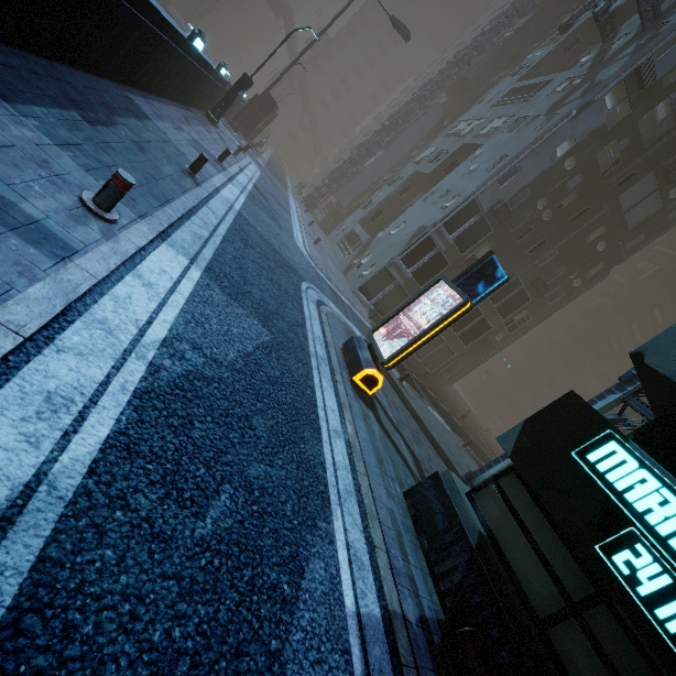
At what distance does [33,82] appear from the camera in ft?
18.2

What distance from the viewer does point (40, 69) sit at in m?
6.04

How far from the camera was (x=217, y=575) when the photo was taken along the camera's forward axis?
2661 millimetres

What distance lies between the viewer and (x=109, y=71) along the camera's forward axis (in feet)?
28.2

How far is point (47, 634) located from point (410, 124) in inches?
1517

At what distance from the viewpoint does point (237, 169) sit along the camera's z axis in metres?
16.1

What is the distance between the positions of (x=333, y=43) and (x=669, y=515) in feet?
290

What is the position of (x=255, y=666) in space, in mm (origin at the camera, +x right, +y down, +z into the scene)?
(-574, 2307, 2443)

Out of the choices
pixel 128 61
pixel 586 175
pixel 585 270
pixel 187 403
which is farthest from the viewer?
pixel 585 270

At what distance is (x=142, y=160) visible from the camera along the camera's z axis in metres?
7.16

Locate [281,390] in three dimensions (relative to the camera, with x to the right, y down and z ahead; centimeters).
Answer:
(-88, 82, 549)

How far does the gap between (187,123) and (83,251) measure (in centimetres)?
1241

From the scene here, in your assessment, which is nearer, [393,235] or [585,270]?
[393,235]

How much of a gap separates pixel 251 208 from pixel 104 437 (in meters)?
11.7

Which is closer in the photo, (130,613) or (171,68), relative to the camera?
(130,613)

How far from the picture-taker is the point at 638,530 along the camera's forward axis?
4143 mm

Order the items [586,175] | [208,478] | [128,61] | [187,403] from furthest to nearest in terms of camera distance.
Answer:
[586,175] → [128,61] → [187,403] → [208,478]

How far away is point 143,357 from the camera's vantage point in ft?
11.7

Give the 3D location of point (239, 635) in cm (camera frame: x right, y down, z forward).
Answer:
(-70, 213, 249)

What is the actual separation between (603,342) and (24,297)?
190ft

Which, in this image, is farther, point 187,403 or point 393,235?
point 393,235

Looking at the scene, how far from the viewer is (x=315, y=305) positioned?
11242 mm

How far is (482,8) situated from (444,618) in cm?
9818
